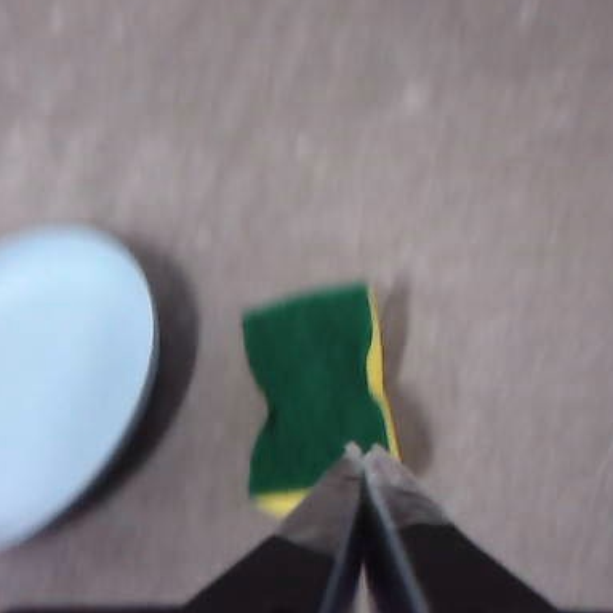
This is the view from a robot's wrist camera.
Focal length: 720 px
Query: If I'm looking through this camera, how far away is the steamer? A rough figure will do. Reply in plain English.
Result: I don't see any steamer in this image.
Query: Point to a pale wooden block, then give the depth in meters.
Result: This photo doesn't show any pale wooden block.
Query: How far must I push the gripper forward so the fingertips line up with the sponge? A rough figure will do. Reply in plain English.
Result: 0.18 m.
